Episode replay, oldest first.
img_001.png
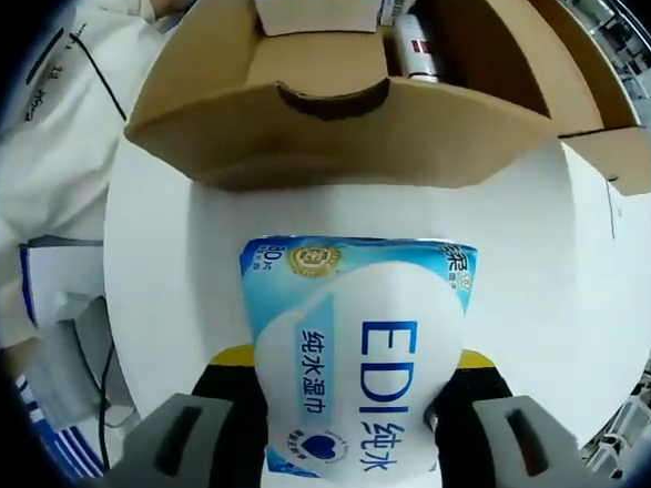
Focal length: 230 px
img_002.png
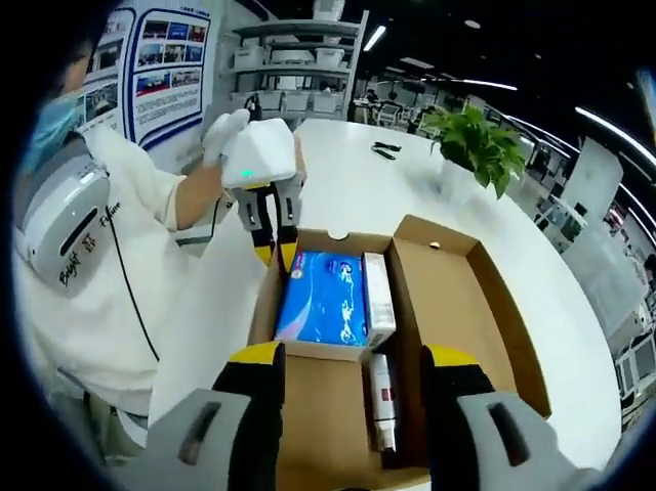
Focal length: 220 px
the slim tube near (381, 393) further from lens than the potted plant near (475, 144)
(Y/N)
N

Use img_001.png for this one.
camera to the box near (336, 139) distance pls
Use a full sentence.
The box near (336, 139) appears at a camera distance of 0.078 meters.

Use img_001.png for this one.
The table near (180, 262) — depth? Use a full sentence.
The table near (180, 262) sits 0.151 meters from the camera.

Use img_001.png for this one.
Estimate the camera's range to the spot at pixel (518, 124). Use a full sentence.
The camera sees the spot at pixel (518, 124) at a depth of 0.047 meters.

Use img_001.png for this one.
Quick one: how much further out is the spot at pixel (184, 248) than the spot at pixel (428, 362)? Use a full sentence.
Behind the spot at pixel (428, 362), at a greater camera distance, sits the spot at pixel (184, 248), by 0.085 meters.

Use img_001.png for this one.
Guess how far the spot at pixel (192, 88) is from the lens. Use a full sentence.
Seen from the camera, the spot at pixel (192, 88) lies at a depth of 0.085 meters.

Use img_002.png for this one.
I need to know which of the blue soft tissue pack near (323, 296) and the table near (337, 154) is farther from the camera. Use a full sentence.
Seen from the camera, of the blue soft tissue pack near (323, 296) and the table near (337, 154) the further one is the table.

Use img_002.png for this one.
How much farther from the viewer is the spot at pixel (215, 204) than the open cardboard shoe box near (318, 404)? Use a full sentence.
Along the optical axis, the spot at pixel (215, 204) lies beyond the open cardboard shoe box near (318, 404) by 0.149 meters.

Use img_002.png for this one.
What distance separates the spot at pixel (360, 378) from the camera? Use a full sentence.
The distance between the lens and the spot at pixel (360, 378) is 0.228 meters.

